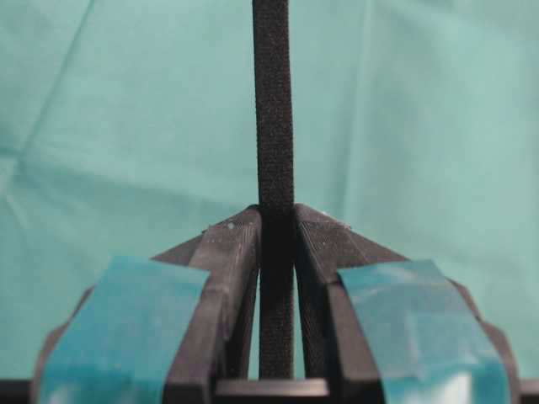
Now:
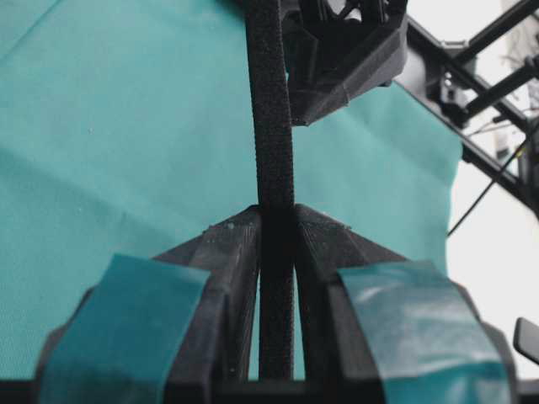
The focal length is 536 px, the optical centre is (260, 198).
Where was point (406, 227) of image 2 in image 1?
[511, 116]
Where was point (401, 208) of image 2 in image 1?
[501, 96]
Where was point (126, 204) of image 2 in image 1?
[201, 192]
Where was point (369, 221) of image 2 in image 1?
[465, 124]
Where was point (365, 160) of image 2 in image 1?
[446, 56]
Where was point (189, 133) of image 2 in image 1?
[244, 97]
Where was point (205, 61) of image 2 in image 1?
[242, 13]
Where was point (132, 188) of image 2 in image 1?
[202, 173]
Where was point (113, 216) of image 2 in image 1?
[191, 208]
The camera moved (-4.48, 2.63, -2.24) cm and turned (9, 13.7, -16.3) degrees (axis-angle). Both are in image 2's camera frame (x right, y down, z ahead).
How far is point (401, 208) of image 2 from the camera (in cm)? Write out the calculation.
Same point in image 1: (501, 96)
Lens distortion: small
Corrected for the turn = (501, 96) rotated by (-9, -13.7, 16.3) degrees = (365, 233)
Disparity in x = 365 - 401 = -36 px
Pixels from centre = 365 - 260 = 105 px
Depth = (focal length * move right - pixels from centre * move ahead) / disparity = (536 * (-4.48) - 105 * (-2.24)) / (-36) = (-2401.28 - (-235.2)) / (-36) = -2166.08 / (-36) = 60.2 cm
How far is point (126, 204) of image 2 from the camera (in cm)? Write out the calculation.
Same point in image 1: (201, 192)
Lens distortion: small
Corrected for the turn = (201, 192) rotated by (-9, -13.7, 16.3) degrees = (58, 242)
Disparity in x = 58 - 126 = -68 px
Pixels from centre = 58 - 260 = -202 px
Depth = (focal length * move right - pixels from centre * move ahead) / disparity = (536 * (-4.48) - (-202) * (-2.24)) / (-68) = (-2401.28 - 452.48) / (-68) = -2853.76 / (-68) = 42.0 cm
